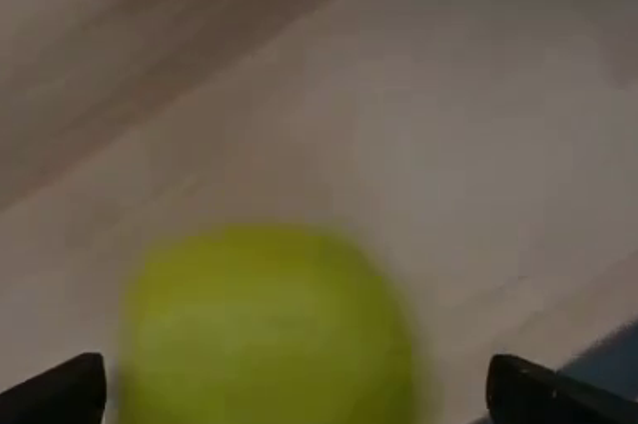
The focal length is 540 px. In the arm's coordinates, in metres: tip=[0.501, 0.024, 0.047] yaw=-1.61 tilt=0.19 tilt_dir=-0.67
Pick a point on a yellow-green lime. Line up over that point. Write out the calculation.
Yellow-green lime: at (265, 391)
Where the gripper would land: (299, 371)
Error right in the image ≈ -0.007 m
Error up in the image ≈ -0.003 m
Image right, in the arm's axes = (cos(yaw), sin(yaw)) = (cos(-1.61), sin(-1.61)) = (-0.039, -0.999)
Image up, in the arm's axes = (-sin(yaw), cos(yaw)) = (0.999, -0.039)
Move = error right × image right + error up × image up = -0.007 × (-0.039, -0.999) + (-0.003) × (0.999, -0.039) = (-0.003, 0.007) m
New position = tip + move = (0.501, 0.024) + (-0.003, 0.007) = (0.498, 0.031) m
Length of the move = √((-0.003)² + 0.007²) = 0.008 m
Already lined up (within 0.02 m)? 0.008 < 0.02, so yes
